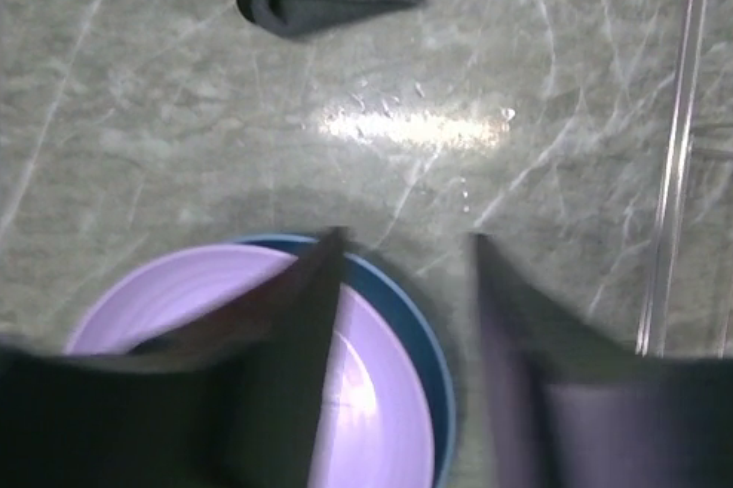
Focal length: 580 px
### how far forward along the approach axis is the blue plate at (377,288) relative to the finger tips
Answer in metres. Roughly is fine. Number only.
0.07

### What is the current distance between the fingertips and the lavender plate at (373,463)? Answer in metres. Roughly is fine. Number only.
0.20

### Should the end effector go left or right so it's aligned with the blue plate at (377,288)?
left

